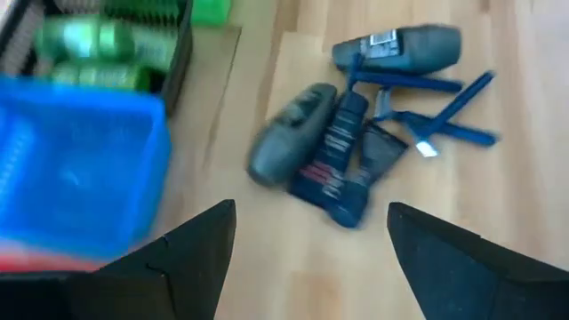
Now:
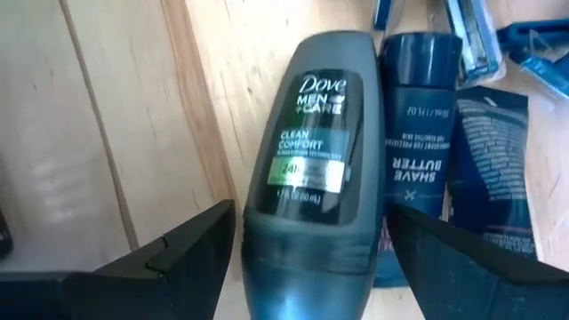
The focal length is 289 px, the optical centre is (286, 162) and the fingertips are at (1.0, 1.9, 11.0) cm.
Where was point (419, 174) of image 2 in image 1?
[336, 145]
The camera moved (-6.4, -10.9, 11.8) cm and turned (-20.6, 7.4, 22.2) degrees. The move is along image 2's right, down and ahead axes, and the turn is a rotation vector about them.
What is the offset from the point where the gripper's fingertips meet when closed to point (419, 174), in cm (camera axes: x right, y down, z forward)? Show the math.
Match in image 1: (336, 145)
Lens distortion: small
Corrected for the turn = (336, 145) rotated by (20.6, -7.4, -22.2) degrees = (270, 25)
Shift in x = 270 - 419 = -149 px
Pixels from centre = 270 - 286 = -16 px
Depth = (focal length * move right - pixels from centre * move ahead) / shift = (289 * (-6.4) - (-16) * 11.8) / (-149) = (-1849.6 - (-188.8)) / (-149) = -1660.8 / (-149) = 11.1 cm
Right of the camera = (x - centre x) * depth / focal length = (419 - 286) * 11.1 / 289 = 5.1 cm
Down from the camera = (y - centre y) * depth / focal length = (174 - 162) * 11.1 / 289 = 0.5 cm
Offset = (right, down, depth) - fingertips = (5.1, 0.5, 11.1) - (1.0, 1.9, 11.0) = (4.1, -1.4, 0.1) cm
If I closed now, would that point be between the fingertips? maybe
